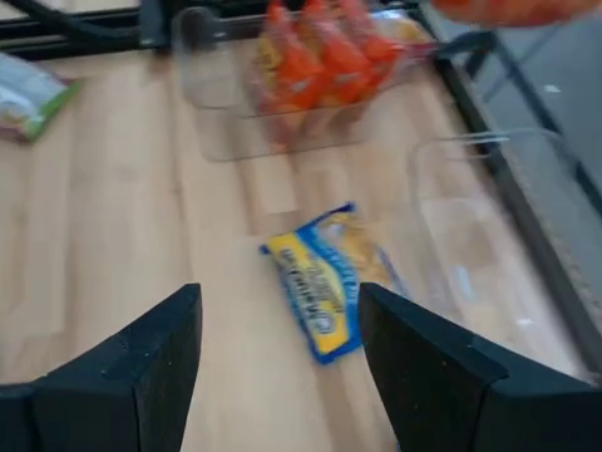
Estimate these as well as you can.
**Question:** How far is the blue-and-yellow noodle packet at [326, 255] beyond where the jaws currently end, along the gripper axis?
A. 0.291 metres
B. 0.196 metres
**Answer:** A.

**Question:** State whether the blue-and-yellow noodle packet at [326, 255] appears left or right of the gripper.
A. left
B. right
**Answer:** B.

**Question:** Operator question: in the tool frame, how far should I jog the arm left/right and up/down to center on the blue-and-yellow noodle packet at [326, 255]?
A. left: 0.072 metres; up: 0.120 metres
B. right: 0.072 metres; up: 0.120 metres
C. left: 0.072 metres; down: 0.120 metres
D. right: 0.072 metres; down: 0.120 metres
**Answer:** D.

